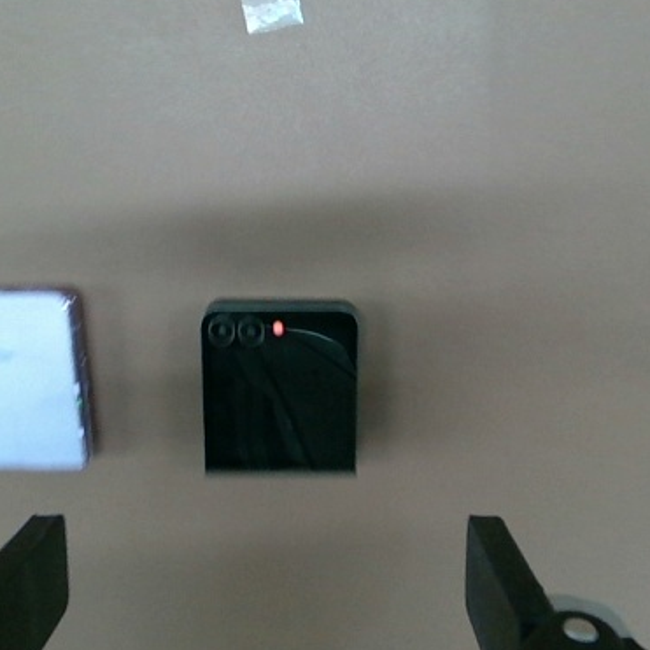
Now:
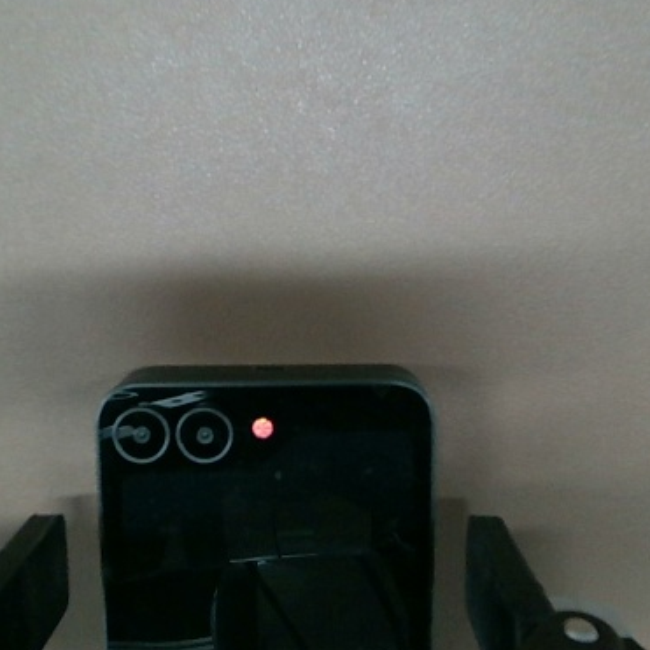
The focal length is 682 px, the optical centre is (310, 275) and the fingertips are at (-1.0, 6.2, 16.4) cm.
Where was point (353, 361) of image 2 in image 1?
[322, 295]
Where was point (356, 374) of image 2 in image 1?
[322, 304]
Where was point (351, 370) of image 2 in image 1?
[320, 303]
